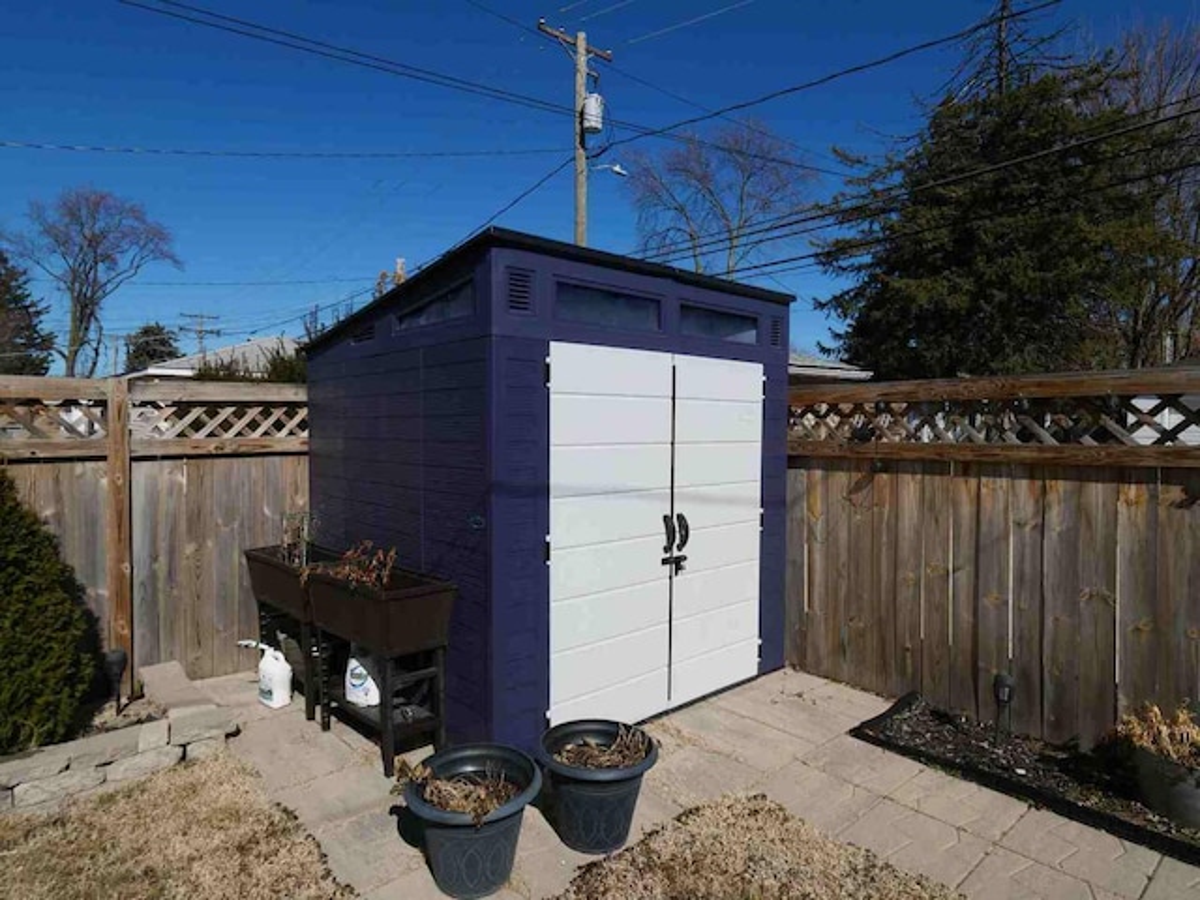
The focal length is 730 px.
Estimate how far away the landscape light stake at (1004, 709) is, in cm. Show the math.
Edges: (1003, 671), (1003, 739)
Real size ≈ 34.5 cm
Size in the image = 739 − 671 = 68 px
Depth = focal length × real size / size in the image = 730 × 34.5 / 68 = 370.4 cm
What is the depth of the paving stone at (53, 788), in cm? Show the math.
Edges: (12, 800), (105, 775)
Real size ≈ 41.0 cm
Size in the image = √((105 − 12)² + (800 − 775)²) = 96 px
Depth = focal length × real size / size in the image = 730 × 41.0 / 96 = 311.8 cm
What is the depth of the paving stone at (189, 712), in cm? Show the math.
Edges: (166, 715), (216, 705)
Real size ≈ 25.5 cm
Size in the image = √((216 − 166)² + (715 − 705)²) = 51 px
Depth = focal length × real size / size in the image = 730 × 25.5 / 51 = 365.0 cm
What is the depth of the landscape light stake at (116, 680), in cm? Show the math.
Edges: (119, 647), (119, 714)
Real size ≈ 35.8 cm
Size in the image = 714 − 647 = 67 px
Depth = focal length × real size / size in the image = 730 × 35.8 / 67 = 390.1 cm
